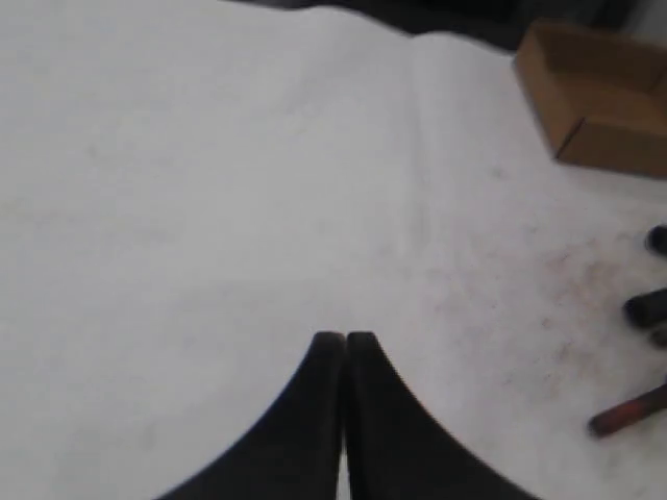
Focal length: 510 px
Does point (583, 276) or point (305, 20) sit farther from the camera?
Point (305, 20)

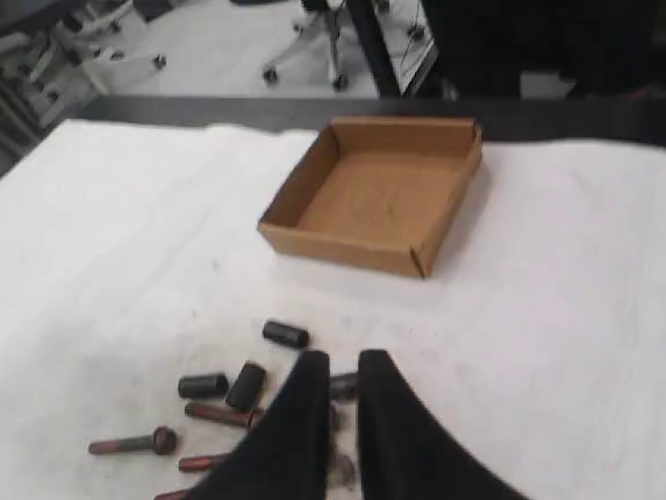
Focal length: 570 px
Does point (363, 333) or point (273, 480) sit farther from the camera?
Point (363, 333)

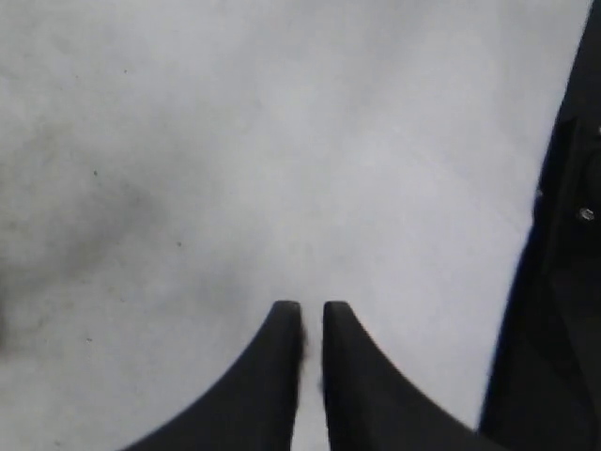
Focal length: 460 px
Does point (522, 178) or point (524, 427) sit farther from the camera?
Point (522, 178)

